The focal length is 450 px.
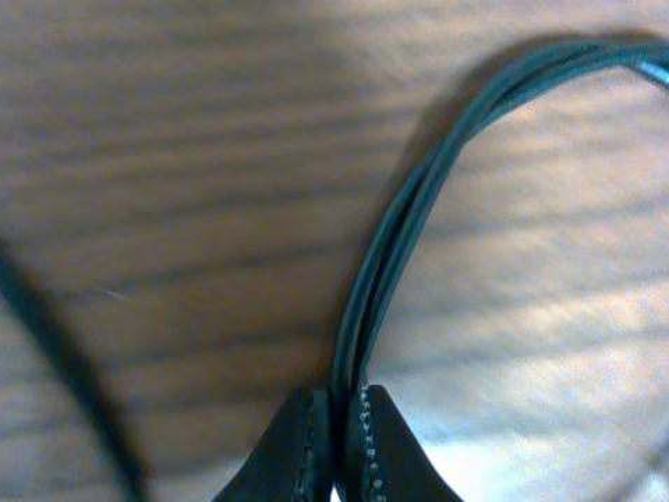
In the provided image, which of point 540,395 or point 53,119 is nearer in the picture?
point 53,119

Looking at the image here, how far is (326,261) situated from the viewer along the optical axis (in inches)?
3.83

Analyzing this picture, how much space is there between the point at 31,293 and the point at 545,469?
0.401 feet

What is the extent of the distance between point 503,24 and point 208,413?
107 millimetres

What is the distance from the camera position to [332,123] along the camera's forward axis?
0.314 feet

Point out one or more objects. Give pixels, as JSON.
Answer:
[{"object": "doubled black strand", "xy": [370, 301]}]

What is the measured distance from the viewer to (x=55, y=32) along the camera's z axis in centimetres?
8.5

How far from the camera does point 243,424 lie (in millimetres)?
96

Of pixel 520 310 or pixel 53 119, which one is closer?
pixel 53 119

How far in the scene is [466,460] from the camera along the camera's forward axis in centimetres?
10.7

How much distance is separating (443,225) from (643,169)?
2.18 inches

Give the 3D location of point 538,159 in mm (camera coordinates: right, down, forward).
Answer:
(48, -21, 106)

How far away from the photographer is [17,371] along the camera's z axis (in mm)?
87

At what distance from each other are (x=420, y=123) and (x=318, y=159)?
2.4 cm

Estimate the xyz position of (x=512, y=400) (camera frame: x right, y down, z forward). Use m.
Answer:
(0.043, 0.036, 0.108)

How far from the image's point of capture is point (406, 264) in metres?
0.10

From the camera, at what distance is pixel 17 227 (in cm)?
8.5
